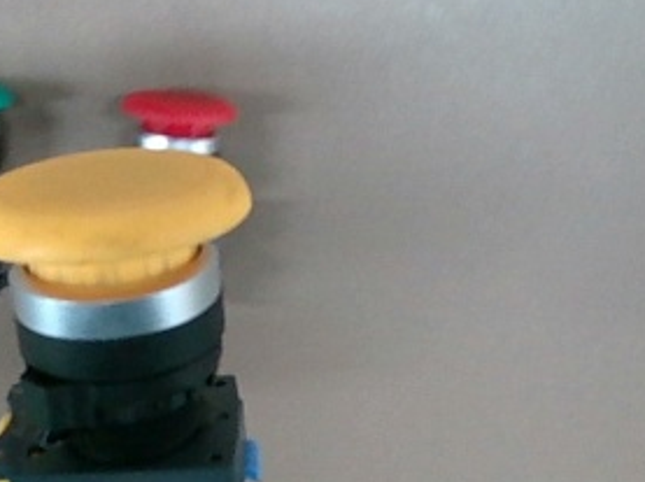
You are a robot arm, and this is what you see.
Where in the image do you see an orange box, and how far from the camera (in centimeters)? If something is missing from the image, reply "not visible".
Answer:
not visible
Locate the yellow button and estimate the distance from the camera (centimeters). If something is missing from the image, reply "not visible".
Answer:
<110, 213>, 12 cm
